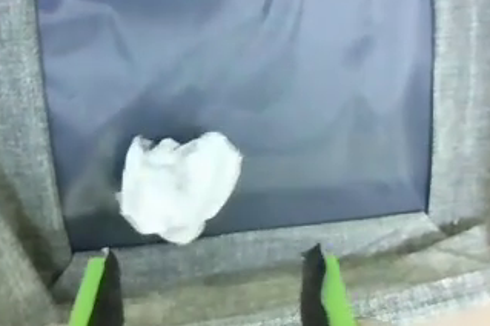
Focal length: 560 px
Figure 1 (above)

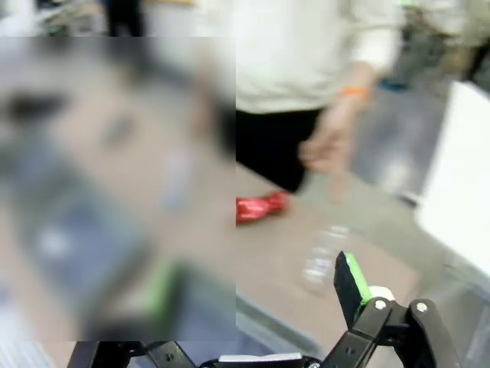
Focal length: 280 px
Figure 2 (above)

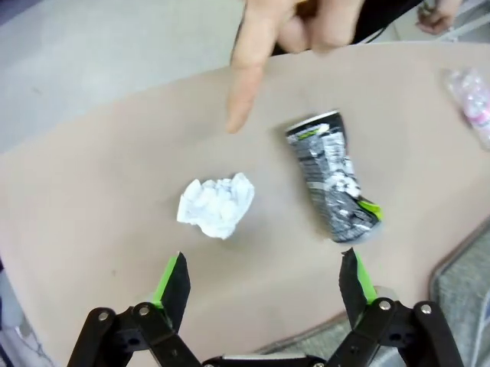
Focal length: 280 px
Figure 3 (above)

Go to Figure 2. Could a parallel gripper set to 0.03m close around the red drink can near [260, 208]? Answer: no
